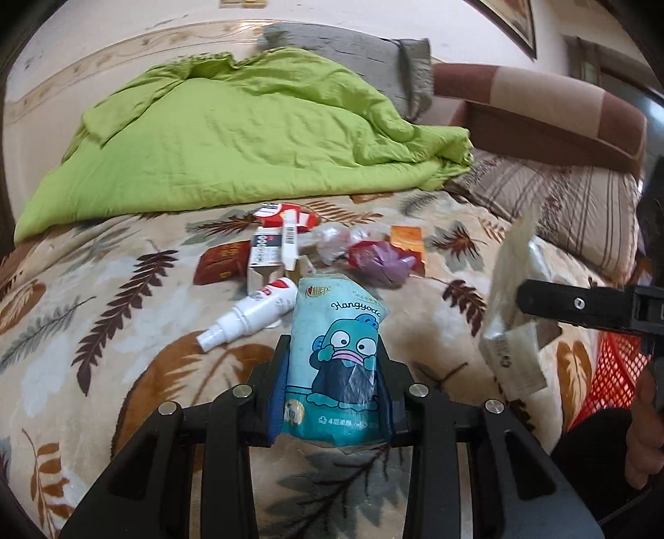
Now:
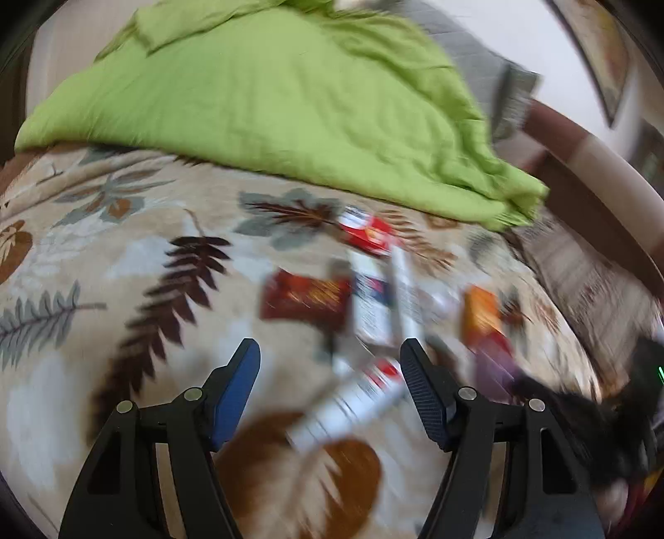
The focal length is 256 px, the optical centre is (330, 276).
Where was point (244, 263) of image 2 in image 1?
[186, 259]
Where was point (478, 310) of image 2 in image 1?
[395, 239]
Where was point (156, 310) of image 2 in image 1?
[128, 294]
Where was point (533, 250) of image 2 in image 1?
[480, 189]
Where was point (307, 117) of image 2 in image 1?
[227, 155]
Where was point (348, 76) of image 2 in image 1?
[254, 112]
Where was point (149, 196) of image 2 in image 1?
[123, 242]
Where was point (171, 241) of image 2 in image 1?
[137, 258]
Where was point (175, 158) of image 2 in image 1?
[140, 216]
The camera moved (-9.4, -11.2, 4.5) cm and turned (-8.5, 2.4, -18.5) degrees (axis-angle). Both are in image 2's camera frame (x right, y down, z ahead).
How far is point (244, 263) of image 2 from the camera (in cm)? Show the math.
Same point in image 1: (186, 259)
Lens distortion: too large to triangulate
Estimated depth ≈ 23.0 cm
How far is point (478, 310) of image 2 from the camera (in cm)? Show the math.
Same point in image 1: (395, 239)
Lens distortion: too large to triangulate
Estimated depth ≈ 28.3 cm
